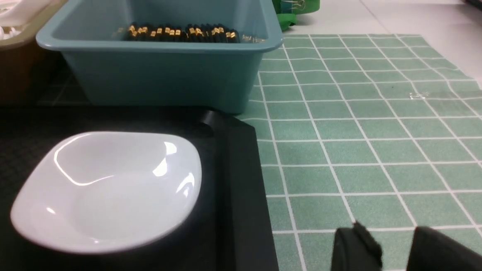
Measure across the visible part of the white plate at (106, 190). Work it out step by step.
True size ≈ 12.9 cm
Edge pixels: (19, 192), (199, 192)
Apparent size = 199 - 19 = 180 px
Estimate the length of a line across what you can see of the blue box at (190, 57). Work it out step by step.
True size ≈ 18.3 cm
Edge pixels: (64, 57), (262, 57)
Apparent size = 262 - 64 = 198 px
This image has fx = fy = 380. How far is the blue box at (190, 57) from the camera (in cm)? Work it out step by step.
Distance = focal length · true size / apparent size = 380 · 18.3 / 198 = 35.1 cm
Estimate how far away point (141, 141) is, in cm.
33.4
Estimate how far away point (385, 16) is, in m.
0.737
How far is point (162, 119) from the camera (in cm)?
40.3
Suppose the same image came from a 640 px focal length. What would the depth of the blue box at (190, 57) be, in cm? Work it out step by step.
Distance = focal length · true size / apparent size = 640 · 18.3 / 198 = 59.2 cm
